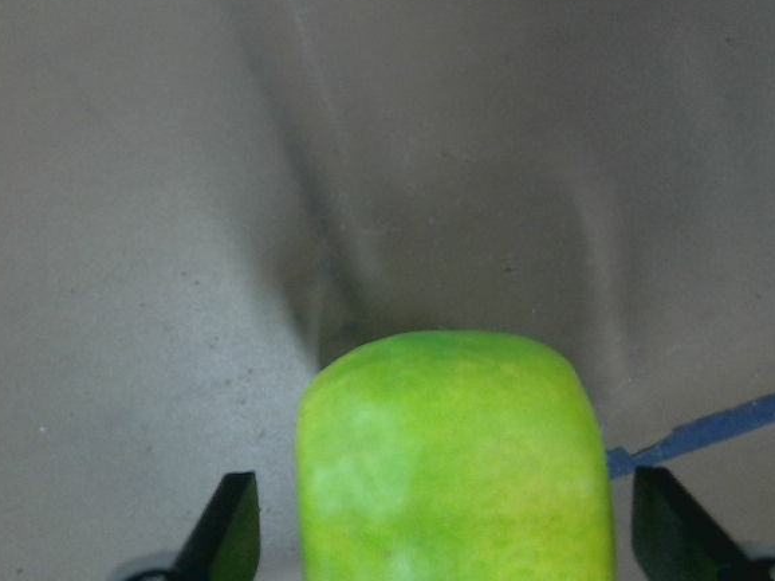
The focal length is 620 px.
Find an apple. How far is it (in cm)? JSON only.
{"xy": [451, 452], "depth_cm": 12.1}
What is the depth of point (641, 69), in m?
0.17
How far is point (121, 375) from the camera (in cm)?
18.0
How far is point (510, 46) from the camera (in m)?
0.16
